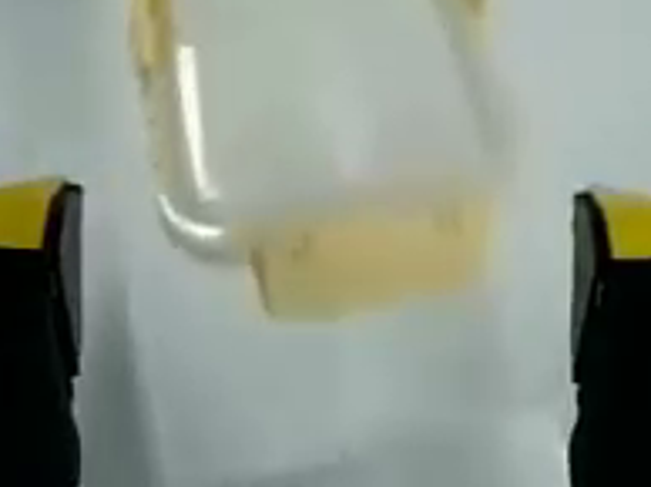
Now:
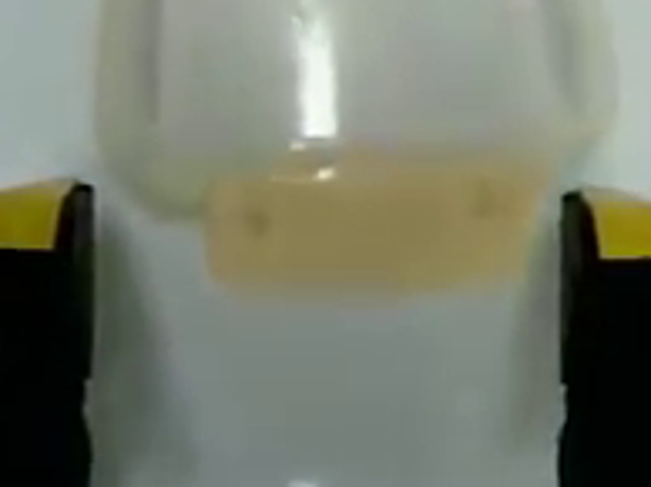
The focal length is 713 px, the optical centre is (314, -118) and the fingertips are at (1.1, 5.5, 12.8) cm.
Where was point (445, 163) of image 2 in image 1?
[405, 194]
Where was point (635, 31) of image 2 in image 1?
[534, 99]
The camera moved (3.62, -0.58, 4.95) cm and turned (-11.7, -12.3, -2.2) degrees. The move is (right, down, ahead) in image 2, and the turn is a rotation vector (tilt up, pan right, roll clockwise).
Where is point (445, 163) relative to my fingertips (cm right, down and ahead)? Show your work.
In image 1: (405, 194)
Lens distortion: too large to triangulate
Estimated depth ≈ 13.6 cm
Right of the camera ≈ 2.7 cm
Down from the camera ≈ 5.7 cm
Offset = (right, down, depth) − fingertips = (2.7, 5.7, 13.6) − (1.1, 5.5, 12.8) = (1.6, 0.2, 0.8) cm
Between the fingers? maybe
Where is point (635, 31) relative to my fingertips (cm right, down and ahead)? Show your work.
In image 1: (534, 99)
Lens distortion: too large to triangulate
Estimated depth ≈ 15.1 cm
Right of the camera ≈ 7.5 cm
Down from the camera ≈ 3.5 cm
Offset = (right, down, depth) − fingertips = (7.5, 3.5, 15.1) − (1.1, 5.5, 12.8) = (6.4, -2.0, 2.3) cm
Between the fingers? no
